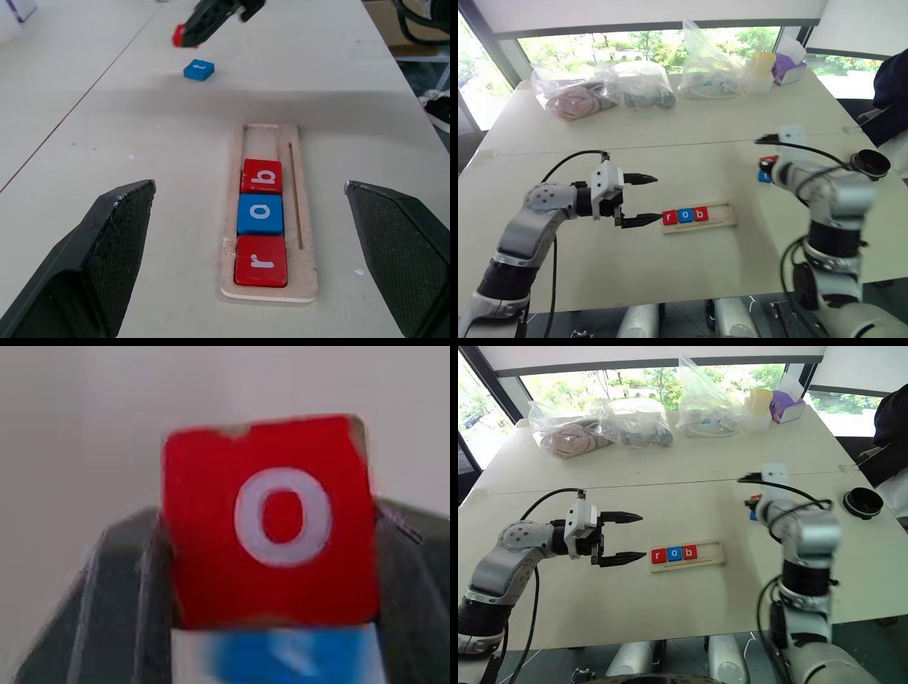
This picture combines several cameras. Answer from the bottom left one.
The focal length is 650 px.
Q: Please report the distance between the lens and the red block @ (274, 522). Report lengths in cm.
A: ~9.8 cm
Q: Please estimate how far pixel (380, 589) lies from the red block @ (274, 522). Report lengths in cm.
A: ~1.8 cm
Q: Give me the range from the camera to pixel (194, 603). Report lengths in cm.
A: ~9.8 cm
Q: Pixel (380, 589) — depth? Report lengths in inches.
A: ~3.7 in
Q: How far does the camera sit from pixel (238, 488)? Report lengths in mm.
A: ~99 mm
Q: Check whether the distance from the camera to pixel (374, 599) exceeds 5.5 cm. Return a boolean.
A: true
